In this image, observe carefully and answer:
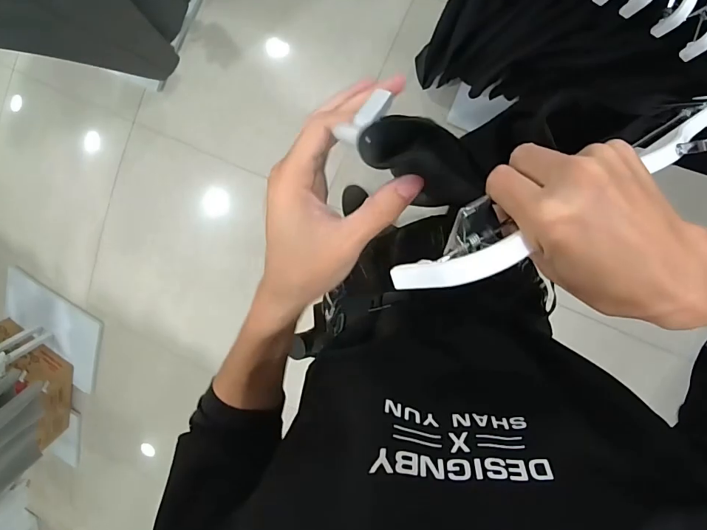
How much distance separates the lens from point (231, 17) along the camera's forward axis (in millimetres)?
1409

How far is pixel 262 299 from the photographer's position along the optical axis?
308 millimetres

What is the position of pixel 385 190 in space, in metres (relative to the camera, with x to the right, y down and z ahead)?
(0.019, -0.043, 0.263)

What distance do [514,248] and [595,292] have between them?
1.84 inches

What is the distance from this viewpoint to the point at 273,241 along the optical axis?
0.936 ft

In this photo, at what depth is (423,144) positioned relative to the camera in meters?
0.253

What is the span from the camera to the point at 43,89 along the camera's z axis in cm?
149.8

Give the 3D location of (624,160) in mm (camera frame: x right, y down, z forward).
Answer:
(128, -47, 183)

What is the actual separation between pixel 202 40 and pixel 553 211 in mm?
1608

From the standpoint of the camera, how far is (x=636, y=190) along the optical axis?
0.179 metres

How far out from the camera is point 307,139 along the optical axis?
0.269 m

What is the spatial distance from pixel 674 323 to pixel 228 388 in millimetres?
338

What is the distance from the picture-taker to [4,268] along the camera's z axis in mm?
1721

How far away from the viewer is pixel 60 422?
176.5 centimetres

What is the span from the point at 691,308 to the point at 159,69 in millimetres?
1342

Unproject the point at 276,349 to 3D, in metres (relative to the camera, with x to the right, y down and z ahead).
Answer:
(-0.060, 0.067, 0.348)
